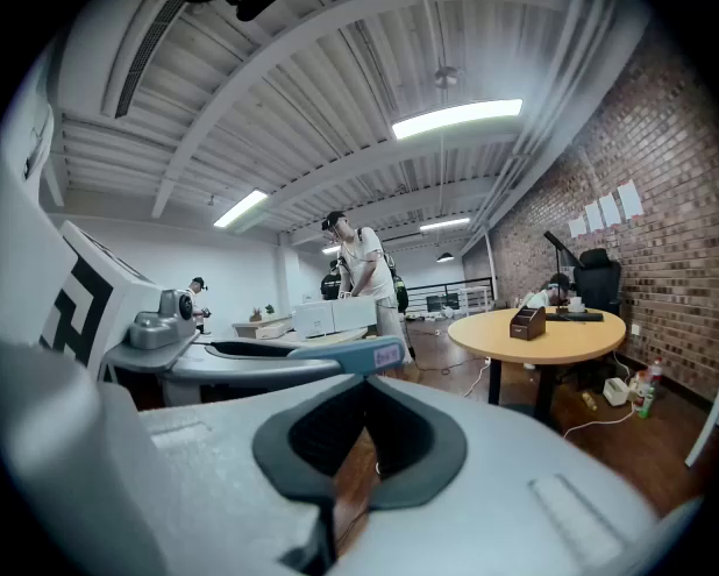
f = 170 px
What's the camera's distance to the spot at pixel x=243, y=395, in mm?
Maybe 71 mm.

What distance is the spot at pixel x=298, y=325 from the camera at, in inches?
Roughly 48.6 in.

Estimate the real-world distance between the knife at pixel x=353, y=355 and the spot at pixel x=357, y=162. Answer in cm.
Just about 266.7 cm.

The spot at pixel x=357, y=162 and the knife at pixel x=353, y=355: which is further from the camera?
The spot at pixel x=357, y=162 lies farther out.

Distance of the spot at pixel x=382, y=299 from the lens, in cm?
148.7 cm or so.

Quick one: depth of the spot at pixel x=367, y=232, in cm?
Approximately 150.2 cm.

